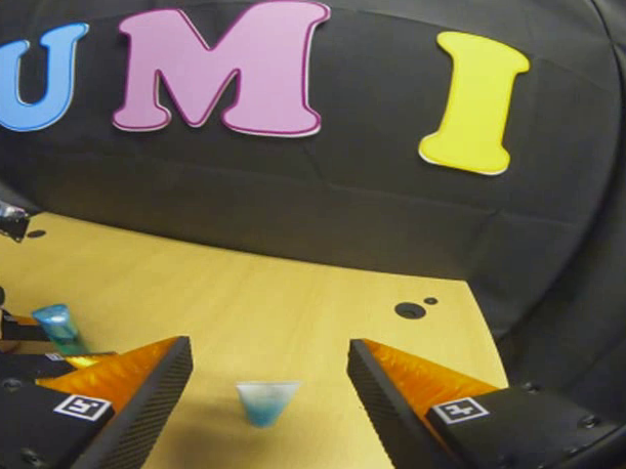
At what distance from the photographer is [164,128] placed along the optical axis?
47.5 cm

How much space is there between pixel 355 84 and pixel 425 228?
308 millimetres

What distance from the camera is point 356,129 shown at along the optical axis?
459 mm

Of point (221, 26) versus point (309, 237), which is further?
point (309, 237)

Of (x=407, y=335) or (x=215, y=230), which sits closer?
(x=407, y=335)

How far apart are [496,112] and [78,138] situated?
821mm

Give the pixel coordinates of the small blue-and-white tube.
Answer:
(266, 402)

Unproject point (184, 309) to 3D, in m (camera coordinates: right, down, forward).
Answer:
(-0.189, 0.129, 0.424)

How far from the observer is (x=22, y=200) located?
1.805ft

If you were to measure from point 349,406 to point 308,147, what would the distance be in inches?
16.70

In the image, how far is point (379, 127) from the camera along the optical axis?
453 mm

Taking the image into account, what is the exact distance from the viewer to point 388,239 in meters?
0.565

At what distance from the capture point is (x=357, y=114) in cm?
44.5

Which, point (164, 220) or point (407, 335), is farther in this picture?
point (164, 220)

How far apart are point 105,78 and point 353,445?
0.760m

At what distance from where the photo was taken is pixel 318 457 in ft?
0.750

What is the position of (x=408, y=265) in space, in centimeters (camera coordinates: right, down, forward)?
(19.2, 6.9, 59.5)

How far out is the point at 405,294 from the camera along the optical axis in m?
0.541
